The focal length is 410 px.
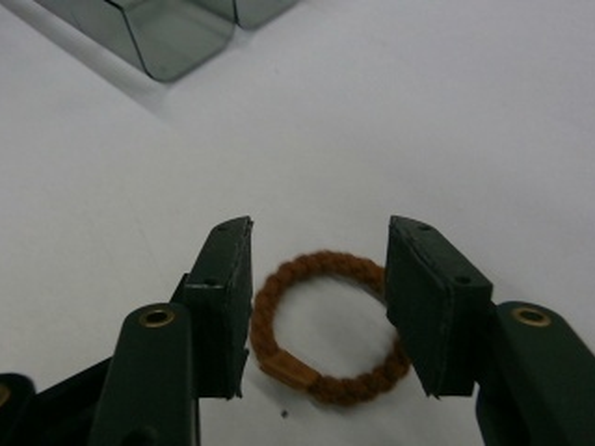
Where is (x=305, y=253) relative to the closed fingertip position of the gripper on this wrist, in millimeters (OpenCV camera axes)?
(-2, 5, 36)

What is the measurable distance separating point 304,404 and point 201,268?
6.5cm

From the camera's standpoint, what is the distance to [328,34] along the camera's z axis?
227 mm

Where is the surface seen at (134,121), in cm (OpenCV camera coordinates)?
(-7.8, -4.9, 19.0)

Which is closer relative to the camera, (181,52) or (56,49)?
(181,52)

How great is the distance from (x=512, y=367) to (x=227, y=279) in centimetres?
4.7

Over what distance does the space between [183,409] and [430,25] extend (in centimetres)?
24.2

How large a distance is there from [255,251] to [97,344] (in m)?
0.061

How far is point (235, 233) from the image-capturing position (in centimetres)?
9.2

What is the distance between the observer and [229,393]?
0.074 metres

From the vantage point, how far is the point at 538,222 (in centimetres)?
15.4

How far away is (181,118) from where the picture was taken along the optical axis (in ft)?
0.628

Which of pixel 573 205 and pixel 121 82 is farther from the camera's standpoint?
pixel 121 82

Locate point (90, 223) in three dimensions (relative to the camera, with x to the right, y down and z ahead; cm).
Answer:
(-8.2, 0.0, 15.8)

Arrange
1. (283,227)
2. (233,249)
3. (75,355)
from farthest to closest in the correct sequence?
(283,227) > (75,355) > (233,249)

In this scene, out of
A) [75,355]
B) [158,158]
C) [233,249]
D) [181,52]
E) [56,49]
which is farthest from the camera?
[56,49]

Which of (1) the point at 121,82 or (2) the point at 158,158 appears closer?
(2) the point at 158,158

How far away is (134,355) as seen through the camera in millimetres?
58

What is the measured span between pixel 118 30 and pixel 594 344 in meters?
0.222

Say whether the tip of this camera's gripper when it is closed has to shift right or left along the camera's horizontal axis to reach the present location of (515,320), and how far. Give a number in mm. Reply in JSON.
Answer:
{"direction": "right", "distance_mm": 30}

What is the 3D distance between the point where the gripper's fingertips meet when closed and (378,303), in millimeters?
38

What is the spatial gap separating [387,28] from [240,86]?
0.303ft

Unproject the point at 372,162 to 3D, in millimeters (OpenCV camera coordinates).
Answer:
(32, -26, 172)

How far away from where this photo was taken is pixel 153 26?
0.586 feet

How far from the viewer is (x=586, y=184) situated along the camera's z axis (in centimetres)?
16.3

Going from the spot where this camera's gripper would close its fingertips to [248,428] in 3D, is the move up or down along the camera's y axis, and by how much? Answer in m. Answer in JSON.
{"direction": "down", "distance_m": 0.053}

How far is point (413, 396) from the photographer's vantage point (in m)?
0.120
